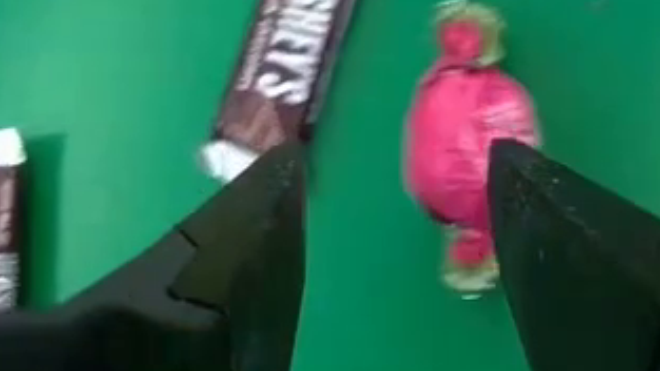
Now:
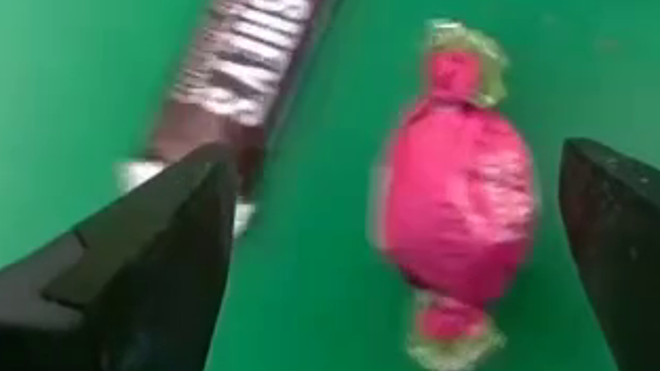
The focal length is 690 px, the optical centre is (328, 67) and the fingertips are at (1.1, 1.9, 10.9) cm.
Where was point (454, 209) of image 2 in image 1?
[464, 155]
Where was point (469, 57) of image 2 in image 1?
[471, 27]
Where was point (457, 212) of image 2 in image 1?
[467, 157]
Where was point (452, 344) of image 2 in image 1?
[475, 267]
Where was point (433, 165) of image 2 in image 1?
[445, 121]
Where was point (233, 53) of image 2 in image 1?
[274, 44]
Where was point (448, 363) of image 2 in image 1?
[473, 284]
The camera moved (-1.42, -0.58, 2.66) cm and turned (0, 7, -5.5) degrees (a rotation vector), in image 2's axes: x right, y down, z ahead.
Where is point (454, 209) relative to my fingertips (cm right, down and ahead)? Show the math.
In image 1: (464, 155)
Lens distortion: small
Without the rotation = (464, 155) rotated by (0, -7, 5.5) degrees = (369, 162)
Parallax in x = 369 − 454 = -85 px
Pixels from centre = 369 − 328 = 41 px
Depth = (focal length × move right − pixels from centre × move ahead) / parallax = (690 × (-1.42) − 41 × 2.66) / (-85) = (-979.8 − 109.06) / (-85) = -1088.86 / (-85) = 12.8 cm
Right of the camera = (x − centre x) × depth / focal length = (454 − 328) × 12.8 / 690 = 2.3 cm
Down from the camera = (y − centre y) × depth / focal length = (209 − 67) × 12.8 / 690 = 2.6 cm
Offset = (right, down, depth) − fingertips = (2.3, 2.6, 12.8) − (1.1, 1.9, 10.9) = (1.2, 0.7, 1.9) cm
Between the fingers? maybe
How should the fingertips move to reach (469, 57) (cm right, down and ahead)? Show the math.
In image 1: (471, 27)
Lens distortion: small
Without the rotation = (471, 27) rotated by (0, -7, 5.5) degrees = (388, 37)
Parallax in x = 388 − 469 = -81 px
Pixels from centre = 388 − 328 = 60 px
Depth = (focal length × move right − pixels from centre × move ahead) / parallax = (690 × (-1.42) − 60 × 2.66) / (-81) = (-979.8 − 159.6) / (-81) = -1139.4 / (-81) = 14.1 cm
Right of the camera = (x − centre x) × depth / focal length = (469 − 328) × 14.1 / 690 = 2.9 cm
Down from the camera = (y − centre y) × depth / focal length = (57 − 67) × 14.1 / 690 = -0.2 cm
Offset = (right, down, depth) − fingertips = (2.9, -0.2, 14.1) − (1.1, 1.9, 10.9) = (1.8, -2.1, 3.2) cm
Between the fingers? no
